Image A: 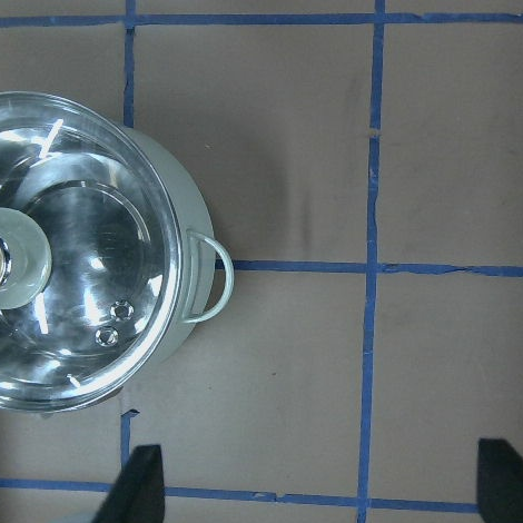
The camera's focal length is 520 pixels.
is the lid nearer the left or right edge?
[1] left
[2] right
1

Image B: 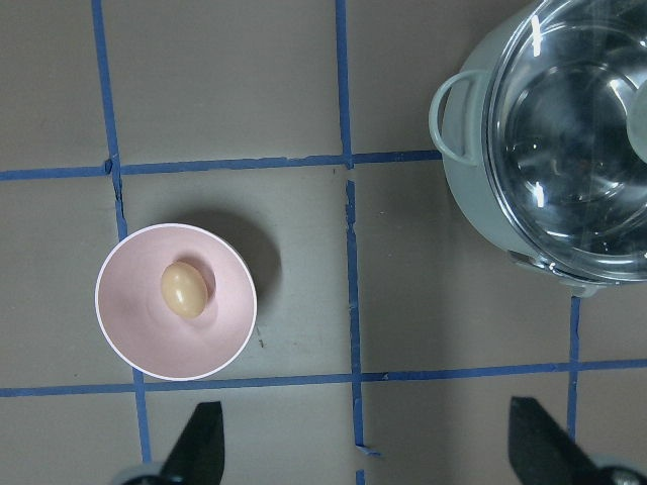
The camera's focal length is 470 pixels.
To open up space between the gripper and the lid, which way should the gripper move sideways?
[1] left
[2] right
1

